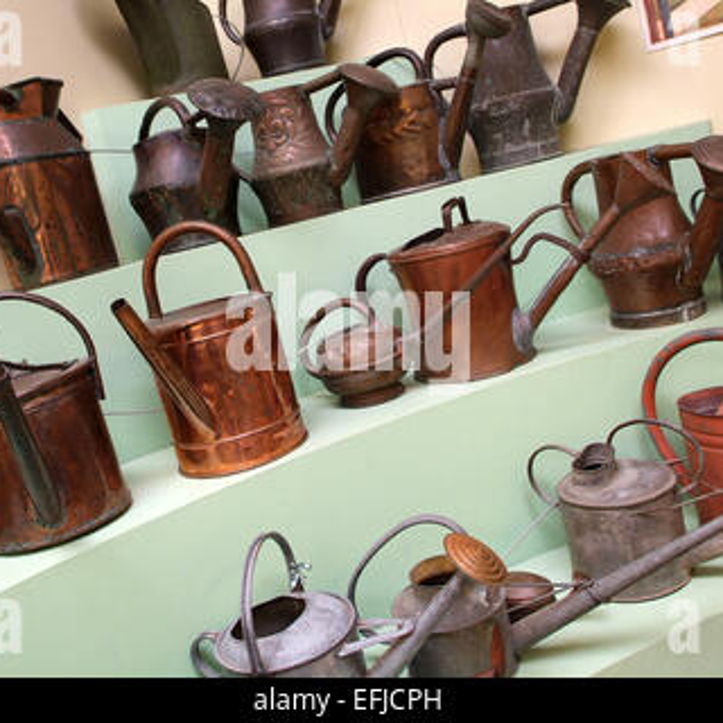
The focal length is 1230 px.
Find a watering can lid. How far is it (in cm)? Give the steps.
Pixel: (294, 636)
Edges: (220, 660), (353, 611)
Span in pixels = sqrt((353 - 220)^2 + (660 - 611)^2) = 142 px
Real span ≈ 17.0 cm
Distance = focal length * real span / span in pixels = 1230 * 17.0 / 142 = 147.3 cm
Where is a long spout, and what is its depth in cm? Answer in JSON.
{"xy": [651, 563], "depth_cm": 158.6}
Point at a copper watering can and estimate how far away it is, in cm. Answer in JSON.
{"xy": [25, 430], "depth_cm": 147.8}
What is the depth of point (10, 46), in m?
2.161
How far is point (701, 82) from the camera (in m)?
2.334
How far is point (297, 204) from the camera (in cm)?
210.2
